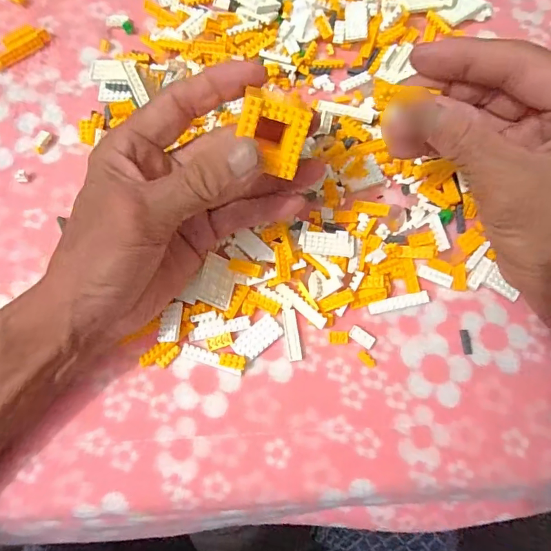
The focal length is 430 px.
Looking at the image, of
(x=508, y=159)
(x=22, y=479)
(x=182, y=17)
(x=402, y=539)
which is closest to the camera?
(x=508, y=159)

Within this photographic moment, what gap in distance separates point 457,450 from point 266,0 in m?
0.335

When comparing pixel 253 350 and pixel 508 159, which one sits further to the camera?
pixel 253 350

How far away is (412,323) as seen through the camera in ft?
0.931

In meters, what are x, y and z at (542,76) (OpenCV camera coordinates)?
(0.114, -0.085, 0.190)

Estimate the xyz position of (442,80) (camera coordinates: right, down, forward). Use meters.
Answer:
(0.079, -0.092, 0.208)

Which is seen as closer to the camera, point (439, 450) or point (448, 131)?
point (448, 131)

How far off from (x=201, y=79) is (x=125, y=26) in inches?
6.27

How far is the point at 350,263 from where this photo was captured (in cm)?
27.9

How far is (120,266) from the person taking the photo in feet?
0.637

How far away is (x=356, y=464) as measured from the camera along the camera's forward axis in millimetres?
261

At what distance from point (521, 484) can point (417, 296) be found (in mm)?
129

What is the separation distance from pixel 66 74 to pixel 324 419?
12.02 inches

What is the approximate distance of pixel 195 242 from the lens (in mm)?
251

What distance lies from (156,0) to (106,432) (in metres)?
0.317

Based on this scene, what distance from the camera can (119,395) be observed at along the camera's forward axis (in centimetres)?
26.3

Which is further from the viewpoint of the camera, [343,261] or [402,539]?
[402,539]

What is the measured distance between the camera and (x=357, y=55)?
1.076 feet

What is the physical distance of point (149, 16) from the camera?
13.13 inches

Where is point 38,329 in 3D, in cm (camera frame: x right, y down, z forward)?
(-11.2, 2.5, 20.1)

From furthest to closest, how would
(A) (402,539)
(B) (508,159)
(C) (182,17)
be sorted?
1. (A) (402,539)
2. (C) (182,17)
3. (B) (508,159)

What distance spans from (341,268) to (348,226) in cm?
3.2

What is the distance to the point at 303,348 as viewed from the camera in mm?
277
